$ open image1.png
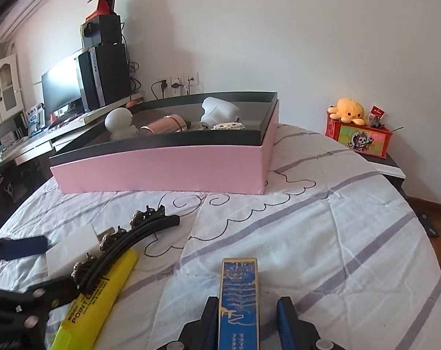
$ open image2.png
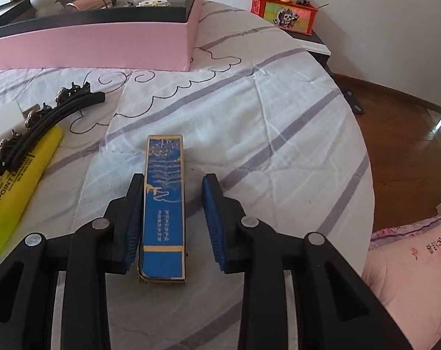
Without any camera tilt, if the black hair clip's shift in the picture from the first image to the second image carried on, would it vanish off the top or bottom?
Top.
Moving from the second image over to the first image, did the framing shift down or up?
Up.
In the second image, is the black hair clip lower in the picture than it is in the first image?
No.
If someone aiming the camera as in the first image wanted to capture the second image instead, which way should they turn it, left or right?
Right.
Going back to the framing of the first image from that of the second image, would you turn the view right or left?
Left.
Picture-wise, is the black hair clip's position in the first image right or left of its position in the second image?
Right.
